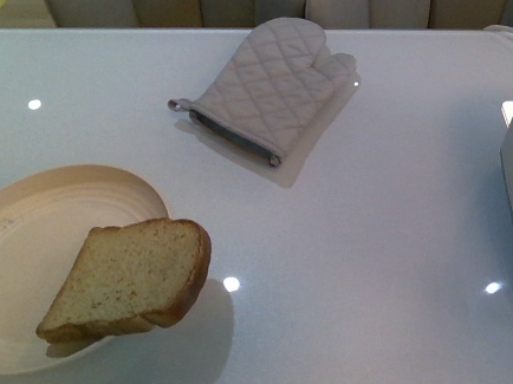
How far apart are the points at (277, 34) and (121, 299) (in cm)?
44.4
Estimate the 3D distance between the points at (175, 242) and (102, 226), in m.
0.11
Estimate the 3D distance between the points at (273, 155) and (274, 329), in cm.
19.8
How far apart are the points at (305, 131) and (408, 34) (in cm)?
39.3
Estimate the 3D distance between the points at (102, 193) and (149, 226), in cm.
13.3
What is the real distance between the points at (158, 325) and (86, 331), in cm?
6.5
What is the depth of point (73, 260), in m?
0.45
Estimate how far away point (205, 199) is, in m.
0.53
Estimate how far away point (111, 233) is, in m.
0.45
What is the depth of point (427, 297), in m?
0.46
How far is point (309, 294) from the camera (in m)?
0.46
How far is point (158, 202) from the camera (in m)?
0.49
